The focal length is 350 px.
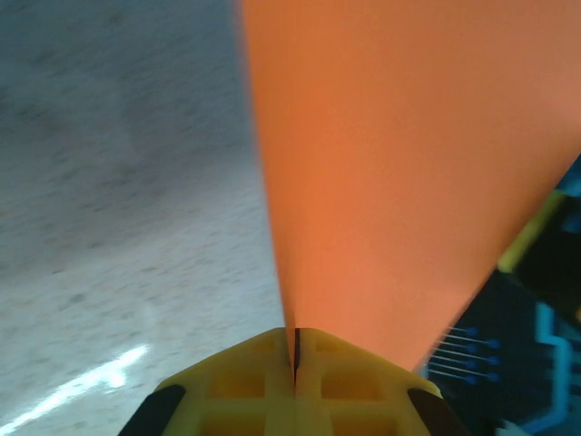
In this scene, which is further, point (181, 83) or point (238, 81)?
point (238, 81)

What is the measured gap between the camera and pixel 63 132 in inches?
6.20

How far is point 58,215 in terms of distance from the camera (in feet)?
0.52

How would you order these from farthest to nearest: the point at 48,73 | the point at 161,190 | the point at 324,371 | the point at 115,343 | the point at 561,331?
1. the point at 561,331
2. the point at 161,190
3. the point at 115,343
4. the point at 48,73
5. the point at 324,371

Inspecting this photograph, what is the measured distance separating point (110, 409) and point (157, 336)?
4.1cm

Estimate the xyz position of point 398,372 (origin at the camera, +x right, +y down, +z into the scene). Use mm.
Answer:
(20, 29, 66)

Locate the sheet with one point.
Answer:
(408, 154)

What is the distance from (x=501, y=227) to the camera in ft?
0.68

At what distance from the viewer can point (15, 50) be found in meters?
0.14

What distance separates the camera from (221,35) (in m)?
0.24

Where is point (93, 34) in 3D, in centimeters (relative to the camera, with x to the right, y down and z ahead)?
(-9.4, -8.8, 16.7)

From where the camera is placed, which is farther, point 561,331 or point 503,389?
point 503,389

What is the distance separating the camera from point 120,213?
181 millimetres

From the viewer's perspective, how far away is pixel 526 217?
0.691 feet

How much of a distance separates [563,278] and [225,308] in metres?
0.21

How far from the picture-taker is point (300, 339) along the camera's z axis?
0.265 ft

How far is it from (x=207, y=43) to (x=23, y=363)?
200 millimetres

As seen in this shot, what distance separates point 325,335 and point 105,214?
13.9 centimetres
